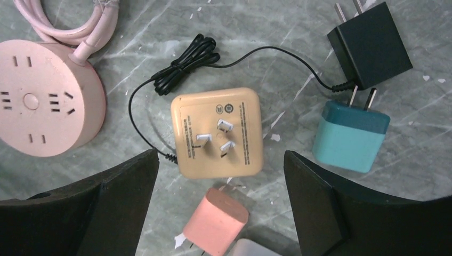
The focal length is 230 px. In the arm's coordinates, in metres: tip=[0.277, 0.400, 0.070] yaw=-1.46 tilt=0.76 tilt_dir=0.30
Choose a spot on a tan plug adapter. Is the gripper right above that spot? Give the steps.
Tan plug adapter: at (217, 132)
Where the gripper would land: (221, 155)
Gap right in the picture ≈ -0.001 m
Gap up in the picture ≈ 0.015 m
Picture right, in the arm's axes = (cos(yaw), sin(yaw)) = (cos(-1.46), sin(-1.46)) = (0.111, -0.994)
Picture up, in the arm's axes = (-sin(yaw), cos(yaw)) = (0.994, 0.111)
Move = gap right × picture right + gap up × picture up = -0.001 × (0.111, -0.994) + 0.015 × (0.994, 0.111) = (0.015, 0.003) m
Goal = tip + move = (0.277, 0.400) + (0.015, 0.003) = (0.292, 0.403) m
Distance to move = √(0.015² + 0.003²) = 0.015 m
Lined up (within 0.02 m)? 0.015 < 0.02, so yes
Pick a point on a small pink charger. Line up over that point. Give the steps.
Small pink charger: at (215, 221)
Where the gripper would land: (221, 155)
Gap right in the picture ≈ -0.013 m
Gap up in the picture ≈ -0.064 m
Picture right, in the arm's axes = (cos(yaw), sin(yaw)) = (cos(-1.46), sin(-1.46)) = (0.111, -0.994)
Picture up, in the arm's axes = (-sin(yaw), cos(yaw)) = (0.994, 0.111)
Move = gap right × picture right + gap up × picture up = -0.013 × (0.111, -0.994) + (-0.064) × (0.994, 0.111) = (-0.065, 0.006) m
Goal = tip + move = (0.277, 0.400) + (-0.065, 0.006) = (0.212, 0.406) m
Distance to move = √((-0.065)² + 0.006²) = 0.065 m
Lined up before moving (within 0.02 m)? 0.065 ≥ 0.02, so no
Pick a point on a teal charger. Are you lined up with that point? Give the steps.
Teal charger: at (350, 136)
Where the gripper would land: (221, 155)
Gap right in the picture ≈ 0.087 m
Gap up in the picture ≈ 0.009 m
Picture right, in the arm's axes = (cos(yaw), sin(yaw)) = (cos(-1.46), sin(-1.46)) = (0.111, -0.994)
Picture up, in the arm's axes = (-sin(yaw), cos(yaw)) = (0.994, 0.111)
Move = gap right × picture right + gap up × picture up = 0.087 × (0.111, -0.994) + 0.009 × (0.994, 0.111) = (0.019, -0.085) m
Goal = tip + move = (0.277, 0.400) + (0.019, -0.085) = (0.296, 0.315) m
Distance to move = √(0.019² + (-0.085)²) = 0.087 m
Lined up (within 0.02 m)? 0.087 ≥ 0.02, so no
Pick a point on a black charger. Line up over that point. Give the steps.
Black charger: at (370, 45)
Where the gripper would land: (221, 155)
Gap right in the picture ≈ 0.097 m
Gap up in the picture ≈ 0.072 m
Picture right, in the arm's axes = (cos(yaw), sin(yaw)) = (cos(-1.46), sin(-1.46)) = (0.111, -0.994)
Picture up, in the arm's axes = (-sin(yaw), cos(yaw)) = (0.994, 0.111)
Move = gap right × picture right + gap up × picture up = 0.097 × (0.111, -0.994) + 0.072 × (0.994, 0.111) = (0.082, -0.088) m
Goal = tip + move = (0.277, 0.400) + (0.082, -0.088) = (0.359, 0.312) m
Distance to move = √(0.082² + (-0.088)²) = 0.120 m
Lined up before moving (within 0.02 m)? 0.120 ≥ 0.02, so no
